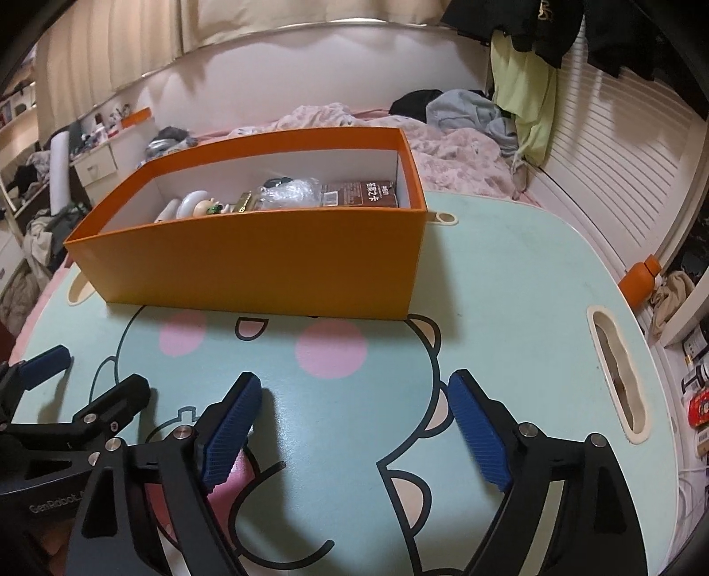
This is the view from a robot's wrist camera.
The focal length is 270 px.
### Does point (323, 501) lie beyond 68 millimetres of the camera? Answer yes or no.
Yes.

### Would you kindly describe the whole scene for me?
An open container holding several small items, including some crumpled clear plastic, sits on a mint table with a cartoon print. Behind it are rumpled pink bedding, a pile of clothes and a curtain, with a white louvered door to the right. Black gripper parts with blue pads are visible in the foreground.

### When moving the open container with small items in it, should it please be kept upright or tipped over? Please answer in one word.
Upright

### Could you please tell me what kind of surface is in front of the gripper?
It is a pale mint tabletop with a cartoon design printed on it.

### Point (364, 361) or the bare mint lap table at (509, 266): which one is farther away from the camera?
I think the bare mint lap table at (509, 266).

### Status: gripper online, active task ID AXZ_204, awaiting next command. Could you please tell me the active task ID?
The active task ID is AXZ_204.

